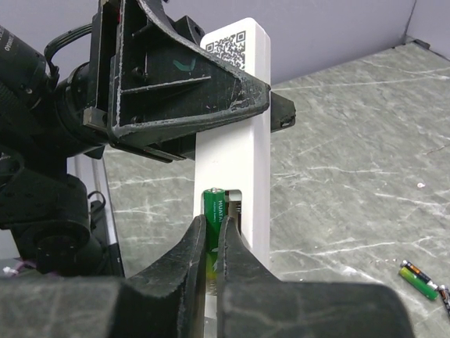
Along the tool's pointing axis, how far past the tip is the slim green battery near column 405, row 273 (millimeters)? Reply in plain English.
In the pointing direction, the distance still to close between the jaws and the slim green battery near column 405, row 273 is 71mm.
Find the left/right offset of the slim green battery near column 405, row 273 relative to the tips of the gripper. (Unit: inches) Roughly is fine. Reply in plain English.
The arm's lateral step to align the jaws with the slim green battery near column 405, row 273 is 8in to the right.
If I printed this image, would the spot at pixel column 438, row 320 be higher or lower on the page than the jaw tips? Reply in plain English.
The spot at pixel column 438, row 320 is lower in the image.
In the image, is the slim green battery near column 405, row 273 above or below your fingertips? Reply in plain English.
The slim green battery near column 405, row 273 appears below the fingertips in the image.
